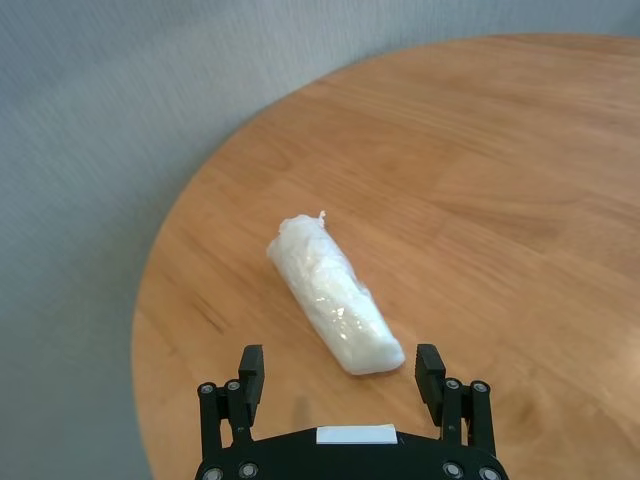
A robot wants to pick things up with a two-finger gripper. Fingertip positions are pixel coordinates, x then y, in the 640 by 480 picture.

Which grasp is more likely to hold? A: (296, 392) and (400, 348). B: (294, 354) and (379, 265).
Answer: B

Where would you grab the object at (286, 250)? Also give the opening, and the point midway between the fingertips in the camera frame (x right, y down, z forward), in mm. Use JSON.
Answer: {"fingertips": [[281, 310], [368, 272]], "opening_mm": 68, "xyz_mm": [7, 34, 281]}

